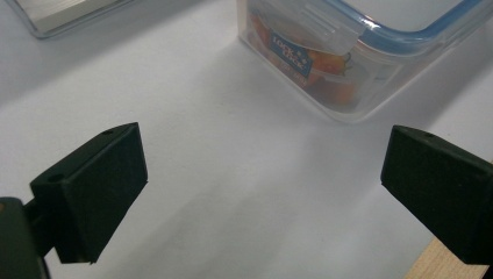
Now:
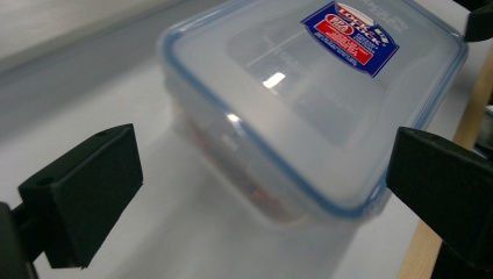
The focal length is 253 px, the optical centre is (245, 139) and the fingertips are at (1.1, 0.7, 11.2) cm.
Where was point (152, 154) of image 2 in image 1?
[216, 65]
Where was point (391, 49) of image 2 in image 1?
out of view
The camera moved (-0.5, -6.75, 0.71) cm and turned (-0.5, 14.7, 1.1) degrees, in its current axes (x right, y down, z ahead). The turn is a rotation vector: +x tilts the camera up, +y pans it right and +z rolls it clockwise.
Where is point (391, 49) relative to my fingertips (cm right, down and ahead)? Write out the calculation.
In image 1: out of view, so can't triangulate
Depth by eye ≈ 15.6 cm
Right of the camera = (x - centre x) · depth / focal length = (391 - 245) · 15.6 / 253 = 9.0 cm
Down from the camera = (y - centre y) · depth / focal length = (49 - 139) · 15.6 / 253 = -5.5 cm
Offset = (right, down, depth) - fingertips = (9.0, -5.5, 15.6) - (1.1, 0.7, 11.2) = (7.9, -6.2, 4.4) cm
Between the fingers? no
